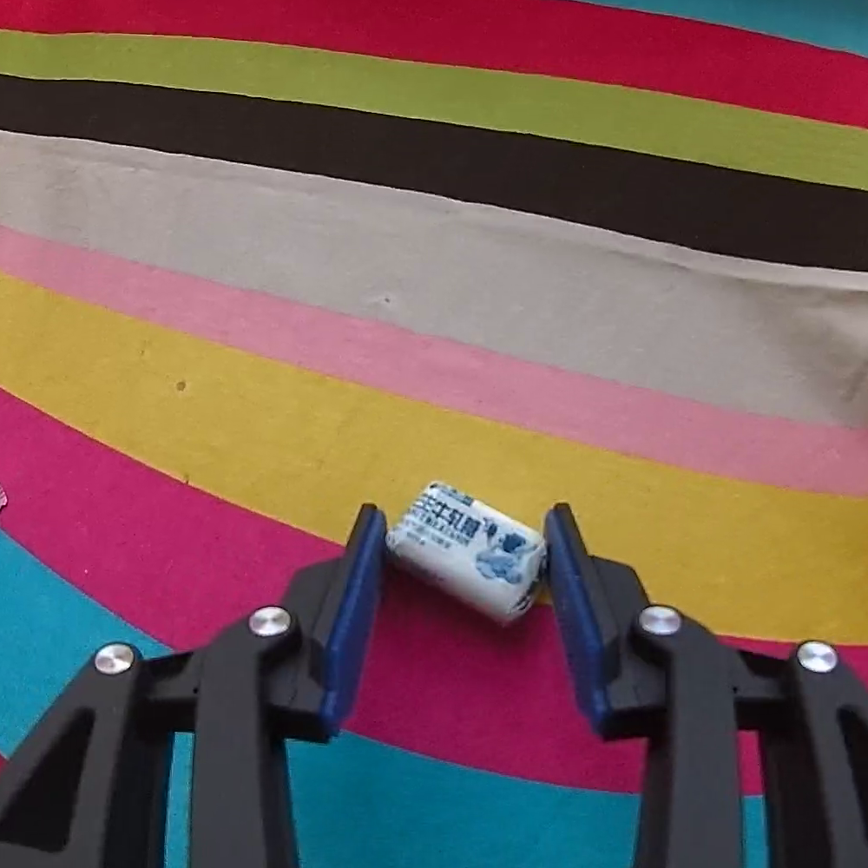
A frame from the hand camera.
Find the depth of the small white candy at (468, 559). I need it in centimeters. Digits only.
11.2
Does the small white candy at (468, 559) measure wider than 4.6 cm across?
No.
